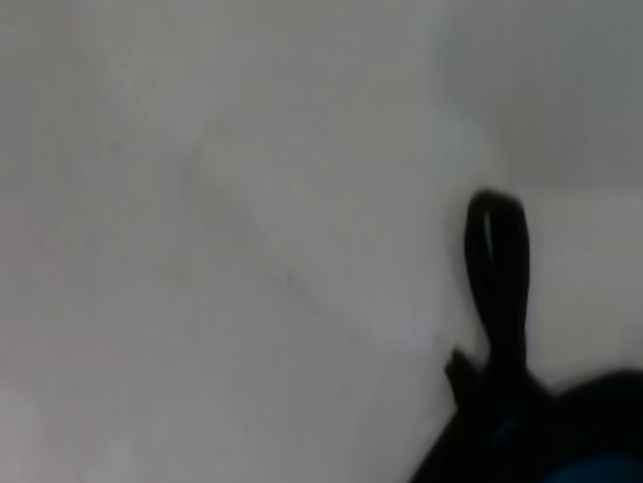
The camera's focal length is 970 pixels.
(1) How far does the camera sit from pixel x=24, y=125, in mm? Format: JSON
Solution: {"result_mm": 222}
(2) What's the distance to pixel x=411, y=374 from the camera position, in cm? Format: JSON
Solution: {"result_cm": 22.5}
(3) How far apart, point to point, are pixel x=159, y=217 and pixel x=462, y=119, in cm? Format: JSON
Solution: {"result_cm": 7.5}
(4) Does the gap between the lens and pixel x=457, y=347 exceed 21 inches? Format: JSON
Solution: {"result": false}
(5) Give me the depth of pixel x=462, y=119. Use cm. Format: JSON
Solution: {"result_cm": 23.2}
